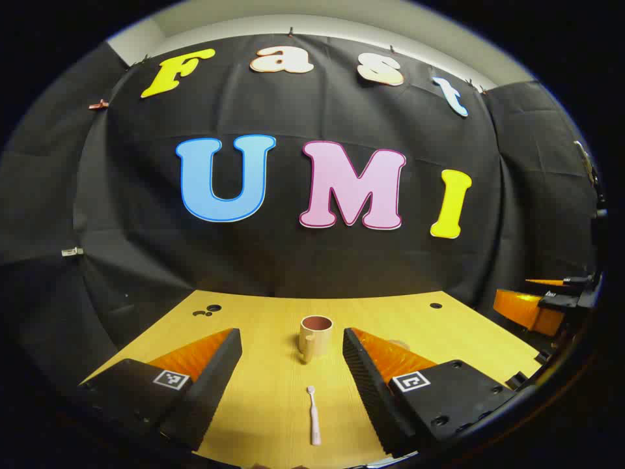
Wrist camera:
**Depth-wise, which is further back, the spot at x=273, y=126 or the spot at x=256, y=261?
A: the spot at x=273, y=126 B: the spot at x=256, y=261**
B

**What's the z-distance of the spot at x=134, y=150 from the camera?
A: 14cm B: 7cm C: 49cm D: 26cm**
C

**What's the distance to the spot at x=288, y=121 from the camera position?
A: 172cm B: 32cm C: 98cm D: 56cm**
D

**How far is the spot at x=328, y=239 from me, looking through this camera?
A: 40cm B: 116cm C: 68cm D: 197cm**
C

